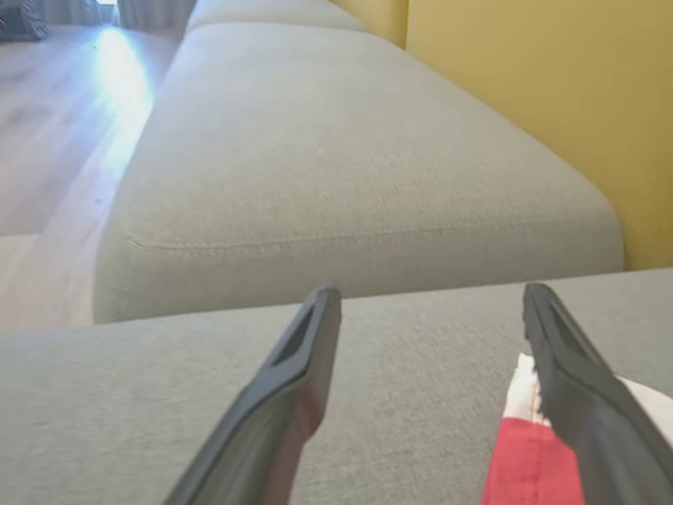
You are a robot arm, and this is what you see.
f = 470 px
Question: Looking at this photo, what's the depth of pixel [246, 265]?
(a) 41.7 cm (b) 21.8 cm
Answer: a

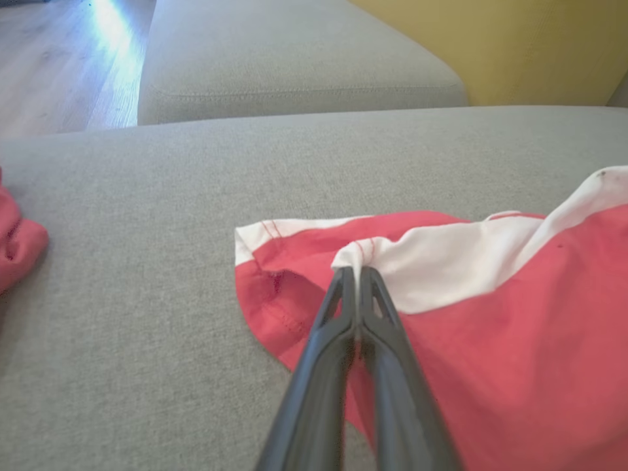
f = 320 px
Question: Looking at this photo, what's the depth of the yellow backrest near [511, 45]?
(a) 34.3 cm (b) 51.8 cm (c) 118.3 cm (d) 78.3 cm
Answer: b

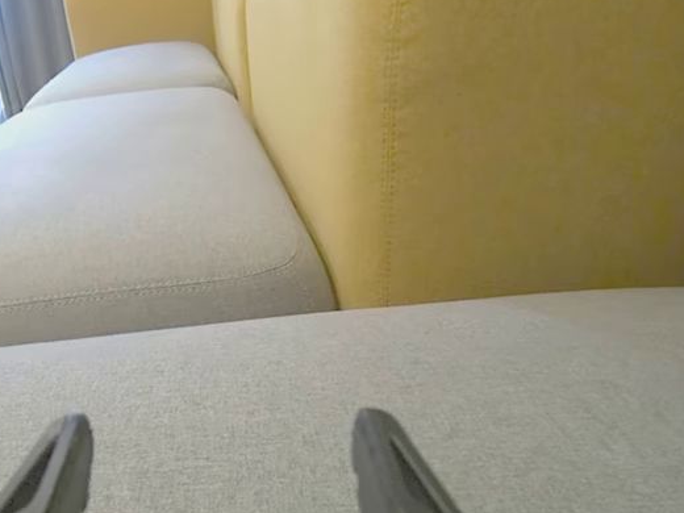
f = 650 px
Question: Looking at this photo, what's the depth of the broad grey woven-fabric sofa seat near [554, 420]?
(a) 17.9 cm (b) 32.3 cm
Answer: b

